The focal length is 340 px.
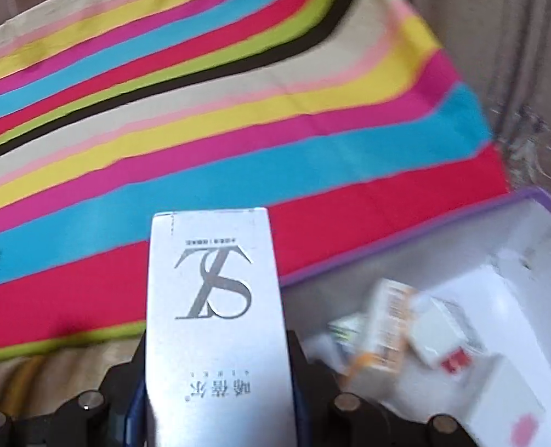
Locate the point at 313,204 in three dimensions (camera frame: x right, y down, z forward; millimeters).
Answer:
(27, -14, 239)

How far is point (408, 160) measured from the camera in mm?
270

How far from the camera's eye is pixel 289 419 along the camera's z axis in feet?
0.256

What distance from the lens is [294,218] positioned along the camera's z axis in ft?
0.760

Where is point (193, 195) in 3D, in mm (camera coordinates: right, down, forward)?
(-62, -22, 252)

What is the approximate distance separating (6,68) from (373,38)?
620 millimetres

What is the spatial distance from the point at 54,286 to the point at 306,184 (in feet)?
0.661

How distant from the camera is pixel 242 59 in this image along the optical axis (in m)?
0.416

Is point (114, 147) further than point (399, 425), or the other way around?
point (114, 147)

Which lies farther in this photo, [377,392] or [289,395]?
[377,392]

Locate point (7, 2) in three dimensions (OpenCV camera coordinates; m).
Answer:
(-0.468, -0.440, 0.376)

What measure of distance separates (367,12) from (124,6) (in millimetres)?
423

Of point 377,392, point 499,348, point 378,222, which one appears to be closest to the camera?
point 377,392

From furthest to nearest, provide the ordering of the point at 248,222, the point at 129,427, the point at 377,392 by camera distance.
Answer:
1. the point at 377,392
2. the point at 248,222
3. the point at 129,427

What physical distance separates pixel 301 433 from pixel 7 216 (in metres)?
0.330

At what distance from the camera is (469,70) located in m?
0.707

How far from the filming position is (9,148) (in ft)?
1.139

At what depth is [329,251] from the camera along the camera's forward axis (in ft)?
0.695

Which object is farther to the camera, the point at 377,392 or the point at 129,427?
the point at 377,392

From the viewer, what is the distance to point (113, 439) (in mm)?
58

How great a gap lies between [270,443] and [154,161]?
0.856 ft

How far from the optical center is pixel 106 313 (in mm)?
187

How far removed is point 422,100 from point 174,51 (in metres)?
0.360
